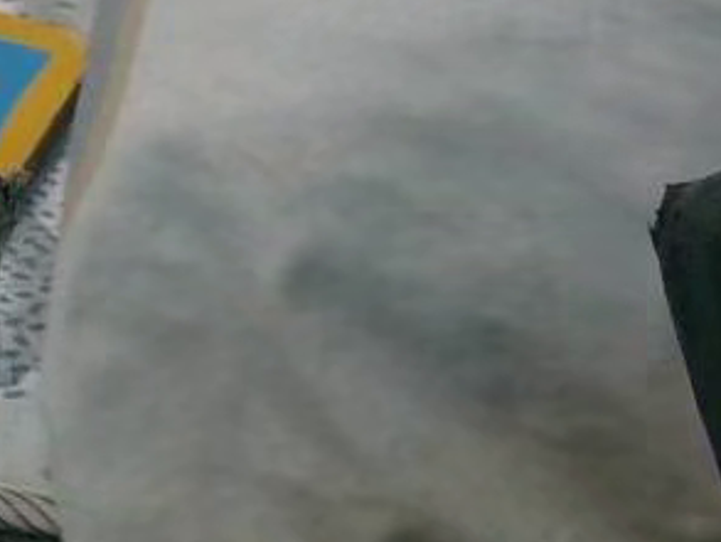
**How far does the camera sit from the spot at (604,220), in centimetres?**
It's about 20.2 centimetres away.

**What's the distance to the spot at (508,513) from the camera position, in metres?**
Roughly 0.220 metres from the viewpoint.

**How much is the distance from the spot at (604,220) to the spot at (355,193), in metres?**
Close to 0.049 metres.

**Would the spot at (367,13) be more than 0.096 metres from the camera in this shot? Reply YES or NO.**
YES.

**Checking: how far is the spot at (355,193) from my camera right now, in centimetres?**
The depth is 20.5 centimetres.

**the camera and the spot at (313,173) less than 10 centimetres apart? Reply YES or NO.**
NO.

